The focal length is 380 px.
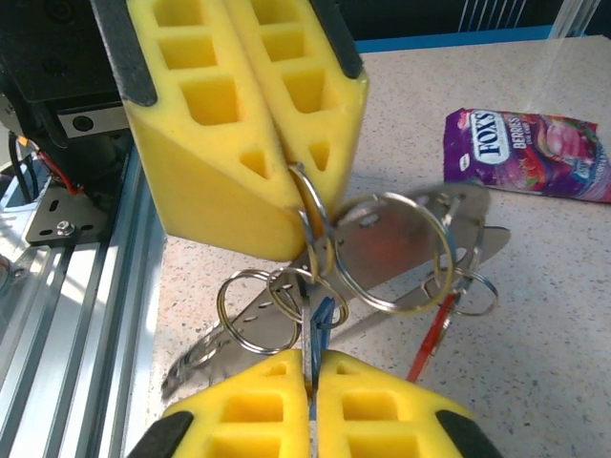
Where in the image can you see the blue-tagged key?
(321, 315)

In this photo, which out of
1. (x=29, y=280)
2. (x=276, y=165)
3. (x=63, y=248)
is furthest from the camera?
(x=63, y=248)

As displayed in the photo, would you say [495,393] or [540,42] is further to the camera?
[540,42]

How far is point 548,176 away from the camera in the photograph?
1.155 ft

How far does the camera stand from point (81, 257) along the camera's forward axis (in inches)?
12.59

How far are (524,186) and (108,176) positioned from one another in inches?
16.10

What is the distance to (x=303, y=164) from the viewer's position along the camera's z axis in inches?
2.72

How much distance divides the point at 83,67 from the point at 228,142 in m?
0.067

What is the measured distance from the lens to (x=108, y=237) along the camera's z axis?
33.4cm

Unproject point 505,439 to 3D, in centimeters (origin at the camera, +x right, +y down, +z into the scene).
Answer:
(12.1, 12.5, 22.4)

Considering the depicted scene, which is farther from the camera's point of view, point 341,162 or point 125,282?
point 125,282

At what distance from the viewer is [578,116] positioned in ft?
1.530

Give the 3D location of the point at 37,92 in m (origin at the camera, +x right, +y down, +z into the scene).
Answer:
(-0.075, -0.039, 0.103)

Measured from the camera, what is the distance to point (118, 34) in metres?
0.070

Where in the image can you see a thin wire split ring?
(307,205)

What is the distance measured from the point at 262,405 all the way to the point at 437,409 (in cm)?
3.2

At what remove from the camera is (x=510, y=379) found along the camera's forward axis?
24.8 centimetres

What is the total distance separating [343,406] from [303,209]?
1.46 inches

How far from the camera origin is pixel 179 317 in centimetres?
28.1
